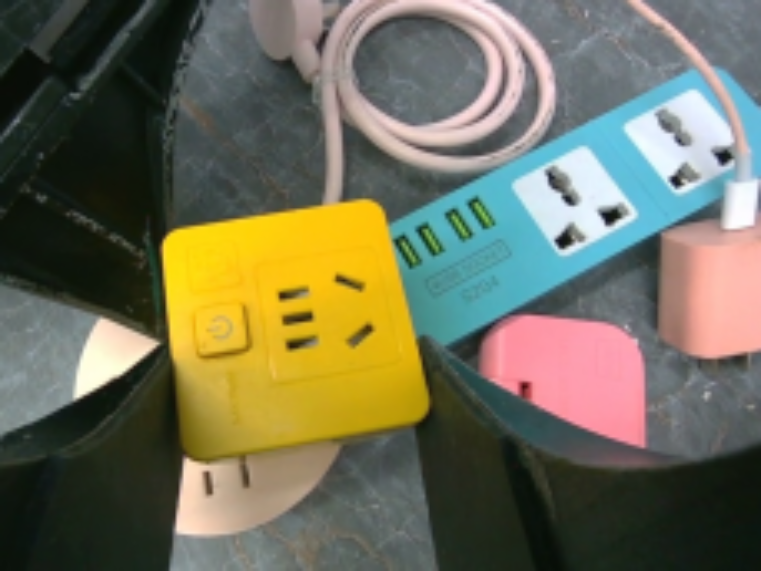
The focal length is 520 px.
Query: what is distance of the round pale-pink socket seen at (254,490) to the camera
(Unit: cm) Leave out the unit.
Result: 17.6
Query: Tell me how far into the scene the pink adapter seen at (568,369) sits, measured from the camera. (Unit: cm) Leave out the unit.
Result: 18.6
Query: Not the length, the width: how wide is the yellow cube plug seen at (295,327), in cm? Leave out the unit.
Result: 5.8
